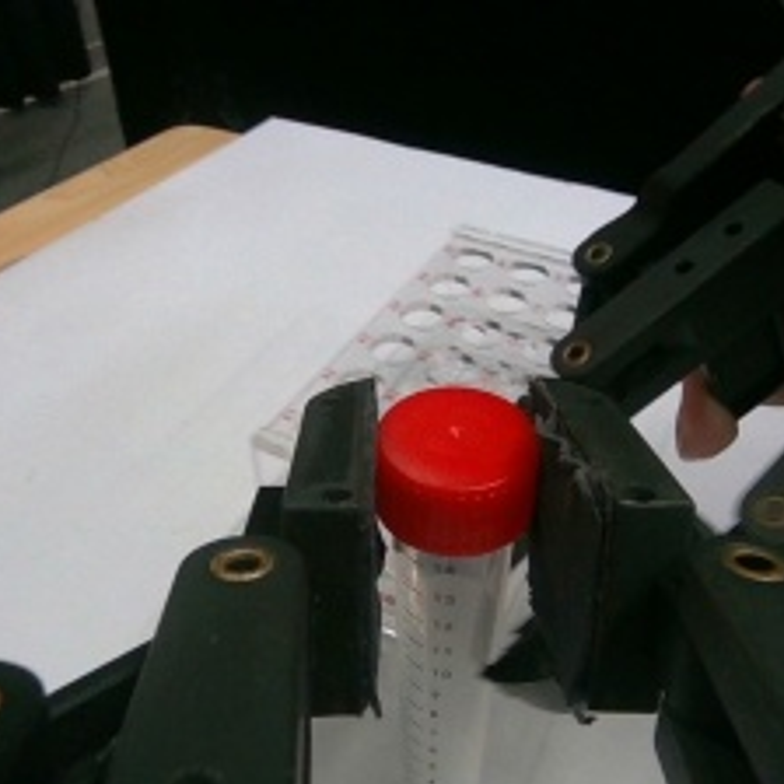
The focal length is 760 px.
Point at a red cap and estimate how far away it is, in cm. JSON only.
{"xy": [456, 439], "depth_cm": 9.0}
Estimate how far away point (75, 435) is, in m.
0.339
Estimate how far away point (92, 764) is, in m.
0.065
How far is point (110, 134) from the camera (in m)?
2.153
